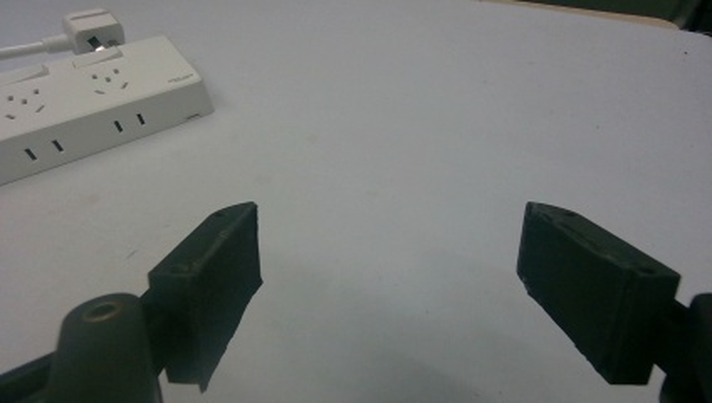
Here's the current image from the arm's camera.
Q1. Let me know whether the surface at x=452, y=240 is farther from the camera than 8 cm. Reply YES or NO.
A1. YES

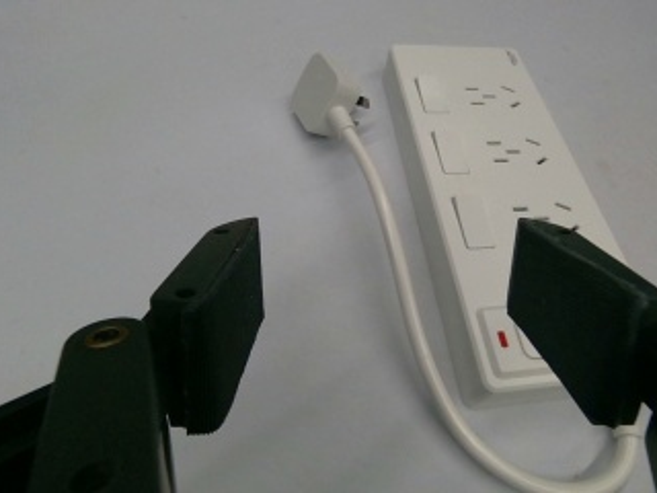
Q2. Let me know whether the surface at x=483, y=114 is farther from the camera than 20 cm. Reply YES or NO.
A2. YES

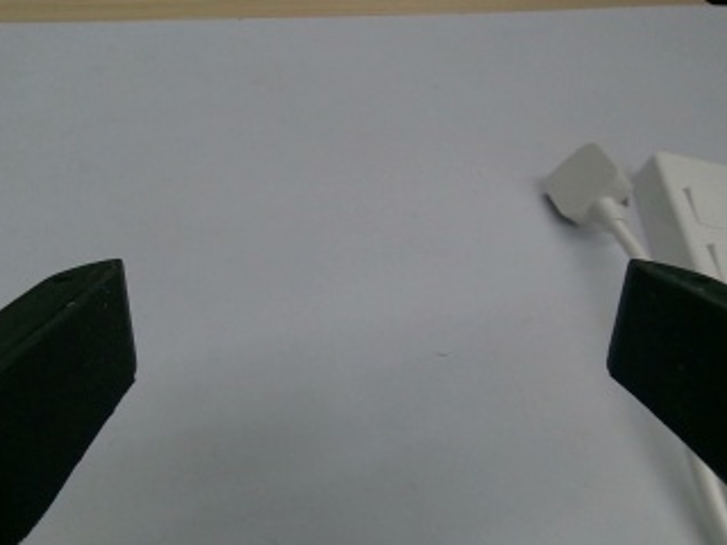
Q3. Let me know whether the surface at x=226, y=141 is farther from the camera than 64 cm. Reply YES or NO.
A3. NO

